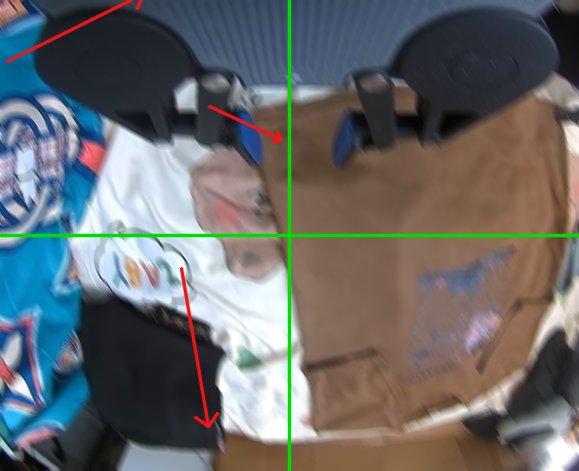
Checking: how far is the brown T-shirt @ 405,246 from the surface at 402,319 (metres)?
0.127 meters.
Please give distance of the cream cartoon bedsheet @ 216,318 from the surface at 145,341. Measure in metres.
0.122 meters.
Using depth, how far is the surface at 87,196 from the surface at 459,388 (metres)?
0.803 meters.
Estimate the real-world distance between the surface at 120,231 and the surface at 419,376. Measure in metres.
0.572 meters.
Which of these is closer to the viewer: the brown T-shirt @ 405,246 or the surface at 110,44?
The surface at 110,44.
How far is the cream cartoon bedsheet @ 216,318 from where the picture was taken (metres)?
0.366 meters.
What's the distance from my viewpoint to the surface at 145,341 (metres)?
0.337 meters.
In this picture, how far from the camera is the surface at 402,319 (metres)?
0.371 meters.
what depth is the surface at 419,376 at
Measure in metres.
0.415 meters.
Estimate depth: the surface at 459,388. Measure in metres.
0.437 meters.
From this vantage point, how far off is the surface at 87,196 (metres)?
0.309 meters.
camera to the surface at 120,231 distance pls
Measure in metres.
0.332 meters.
